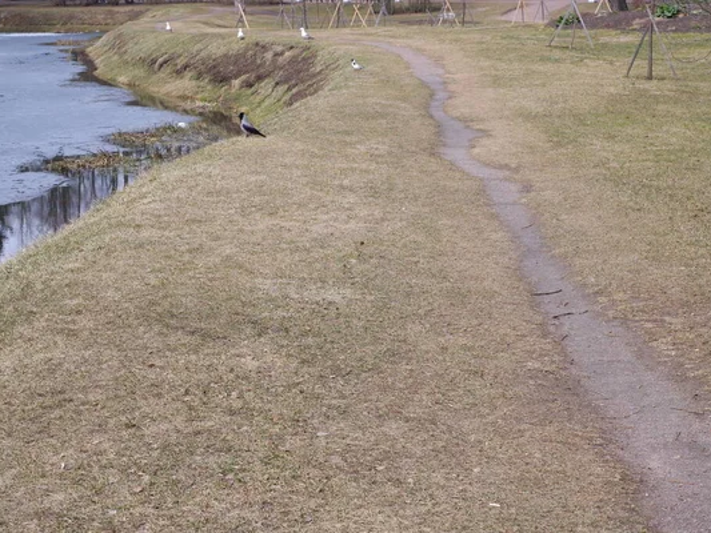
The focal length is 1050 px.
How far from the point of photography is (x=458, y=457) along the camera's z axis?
7.59 m

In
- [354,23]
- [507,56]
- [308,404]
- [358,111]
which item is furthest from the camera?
[354,23]

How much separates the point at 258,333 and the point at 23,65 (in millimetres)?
49014

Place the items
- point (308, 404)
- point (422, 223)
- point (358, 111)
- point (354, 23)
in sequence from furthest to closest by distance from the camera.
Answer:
1. point (354, 23)
2. point (358, 111)
3. point (422, 223)
4. point (308, 404)

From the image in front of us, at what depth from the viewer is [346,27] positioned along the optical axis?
59.7m

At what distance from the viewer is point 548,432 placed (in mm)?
8052

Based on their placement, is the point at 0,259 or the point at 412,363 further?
the point at 0,259

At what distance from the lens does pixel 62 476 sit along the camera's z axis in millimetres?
7323

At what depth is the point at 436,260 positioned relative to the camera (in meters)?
12.6

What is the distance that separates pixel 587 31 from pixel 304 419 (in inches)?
1497

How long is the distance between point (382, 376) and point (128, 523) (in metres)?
2.96

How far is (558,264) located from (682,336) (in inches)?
113

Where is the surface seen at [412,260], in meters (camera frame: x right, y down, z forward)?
(0.69, -0.07, 12.57)

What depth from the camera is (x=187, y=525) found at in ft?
21.9

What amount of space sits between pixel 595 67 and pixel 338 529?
1144 inches

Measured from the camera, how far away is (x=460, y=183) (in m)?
17.1

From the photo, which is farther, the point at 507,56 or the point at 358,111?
the point at 507,56

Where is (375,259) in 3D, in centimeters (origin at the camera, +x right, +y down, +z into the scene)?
(24, -9, 1249)

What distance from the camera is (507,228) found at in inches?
566

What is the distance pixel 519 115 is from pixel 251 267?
13.7m

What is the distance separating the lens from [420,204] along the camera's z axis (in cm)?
1544

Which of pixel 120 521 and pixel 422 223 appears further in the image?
pixel 422 223

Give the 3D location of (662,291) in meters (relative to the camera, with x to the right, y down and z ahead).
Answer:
(3.29, 0.26, 11.25)
